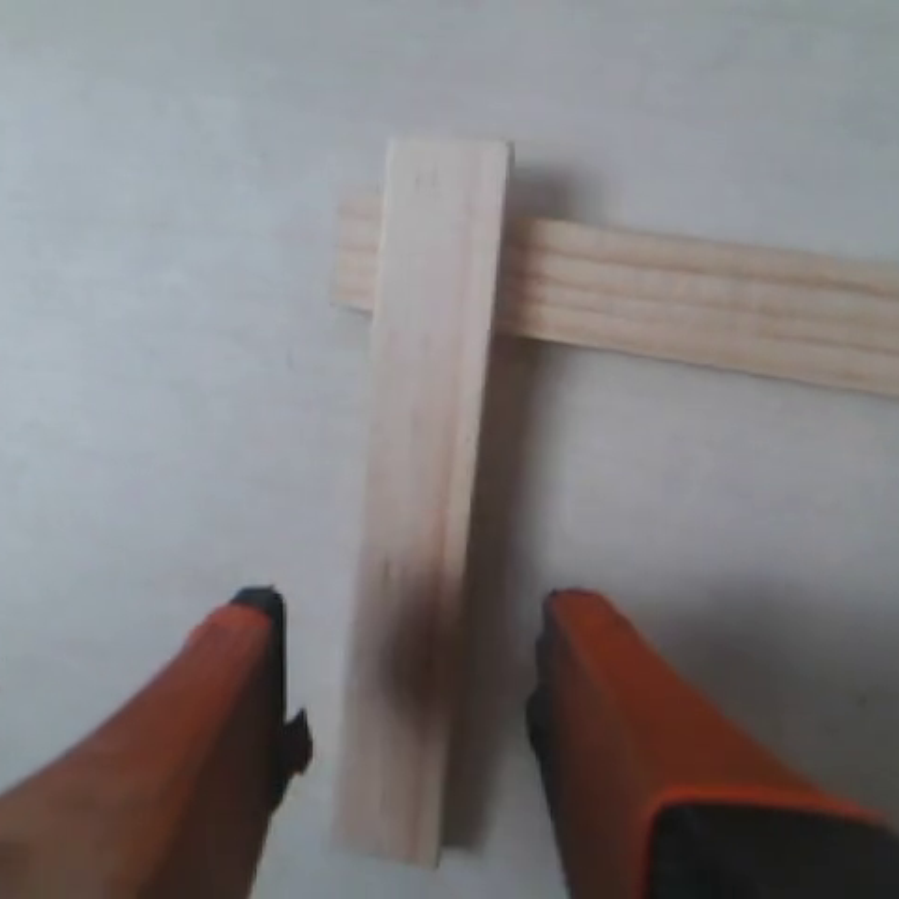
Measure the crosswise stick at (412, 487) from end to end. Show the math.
Real size ≈ 10.4 cm
Edge pixels: (375, 852), (448, 140)
Size in pixels = √((448 - 375)² + (852 - 140)²) = 716 px
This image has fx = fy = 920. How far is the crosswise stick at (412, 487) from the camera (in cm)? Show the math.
Distance from the camera = focal length · real size / size in pixels = 920 · 10.4 / 716 = 13.4 cm
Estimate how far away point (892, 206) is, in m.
0.13
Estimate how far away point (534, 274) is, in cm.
13.2
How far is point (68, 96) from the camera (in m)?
0.15
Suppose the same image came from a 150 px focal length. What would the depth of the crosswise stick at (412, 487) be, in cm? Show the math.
Distance from the camera = focal length · real size / size in pixels = 150 · 10.4 / 716 = 2.2 cm
